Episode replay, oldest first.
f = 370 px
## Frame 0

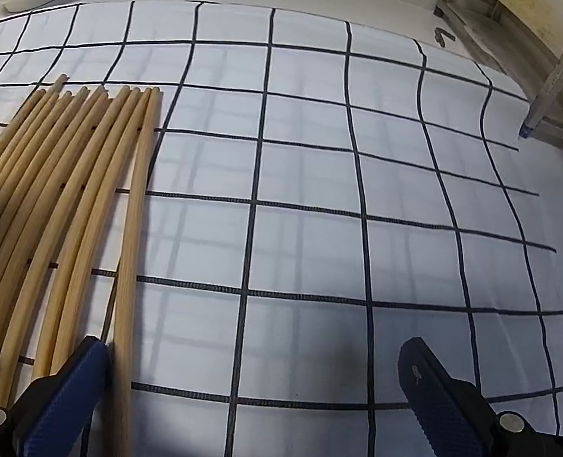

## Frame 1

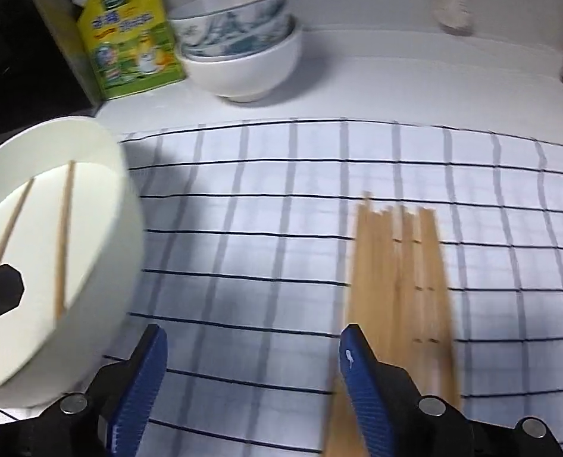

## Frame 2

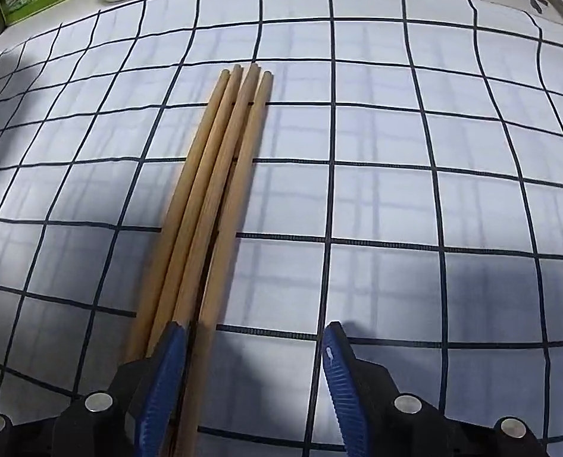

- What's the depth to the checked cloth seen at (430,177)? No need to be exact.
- 0.15 m
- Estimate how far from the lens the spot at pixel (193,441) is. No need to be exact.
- 0.11 m
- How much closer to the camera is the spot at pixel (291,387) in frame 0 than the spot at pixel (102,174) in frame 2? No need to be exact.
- 0.06 m
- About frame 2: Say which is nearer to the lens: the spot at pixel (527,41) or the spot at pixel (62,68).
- the spot at pixel (527,41)
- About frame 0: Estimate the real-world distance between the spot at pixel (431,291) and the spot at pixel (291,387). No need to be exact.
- 0.07 m
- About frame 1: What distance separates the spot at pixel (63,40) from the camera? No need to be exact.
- 0.36 m
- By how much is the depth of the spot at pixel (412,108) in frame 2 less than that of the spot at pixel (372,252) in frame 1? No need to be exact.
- 0.09 m
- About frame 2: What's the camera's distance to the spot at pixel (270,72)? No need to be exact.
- 0.19 m
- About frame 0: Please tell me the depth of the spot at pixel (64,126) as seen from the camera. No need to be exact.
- 0.16 m
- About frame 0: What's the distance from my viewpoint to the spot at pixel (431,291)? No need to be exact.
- 0.14 m
